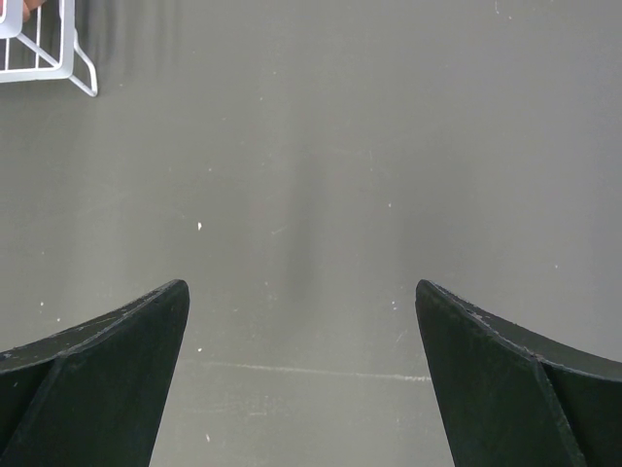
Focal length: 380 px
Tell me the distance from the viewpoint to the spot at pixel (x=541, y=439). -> 71 mm
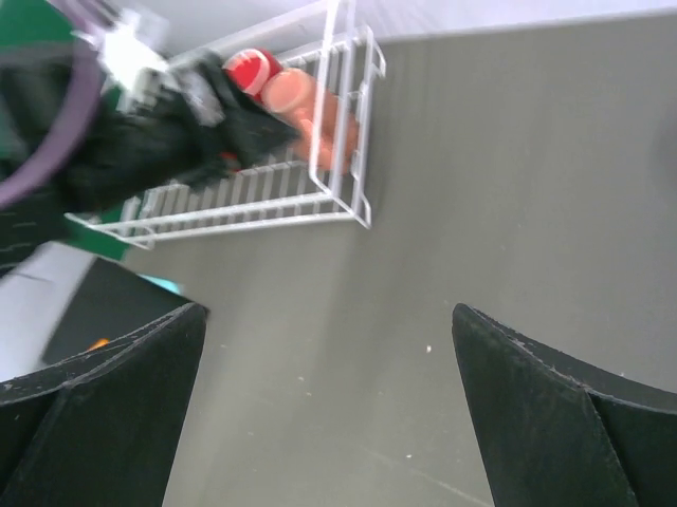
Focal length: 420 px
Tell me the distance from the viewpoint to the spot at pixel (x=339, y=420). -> 449 mm
